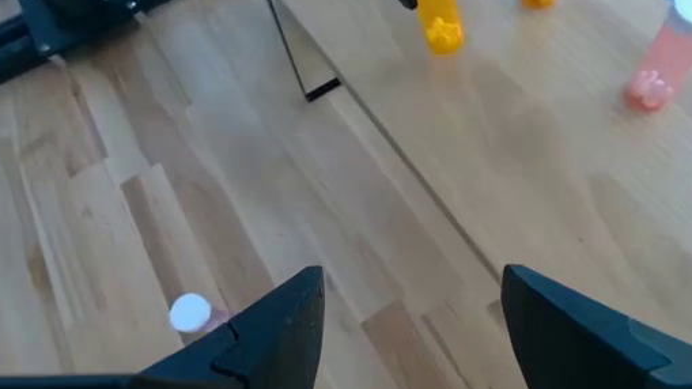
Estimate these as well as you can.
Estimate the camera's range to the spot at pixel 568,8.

approximately 27.3 cm

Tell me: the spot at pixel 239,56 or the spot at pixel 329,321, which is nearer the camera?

the spot at pixel 329,321

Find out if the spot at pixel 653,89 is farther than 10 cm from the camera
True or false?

true

